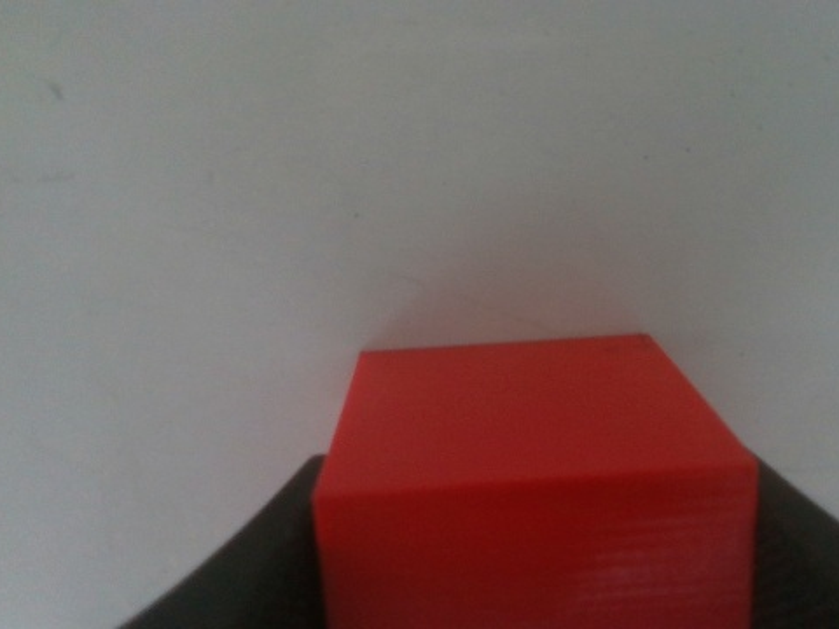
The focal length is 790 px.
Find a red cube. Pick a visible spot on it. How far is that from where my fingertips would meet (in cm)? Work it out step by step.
Where the fingertips would meet: pixel (543, 508), depth ~ 11.9 cm
Red cube: pixel (535, 497), depth ~ 9.0 cm
Forward = object depth - fingertip depth = 9.0 - 11.9 = -2.9 cm
Right of the fingertips ~ -0.2 cm
Down from the fingertips ~ -0.8 cm
Straight-line distance = sqrt(forward**2 + right**2 + down**2) = sqrt((-2.9)**2 + (-0.2)**2 + (-0.8)**2) = 3.0 cm
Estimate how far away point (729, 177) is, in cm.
13.4
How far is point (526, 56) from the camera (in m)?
0.12
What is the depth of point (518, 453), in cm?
9.6
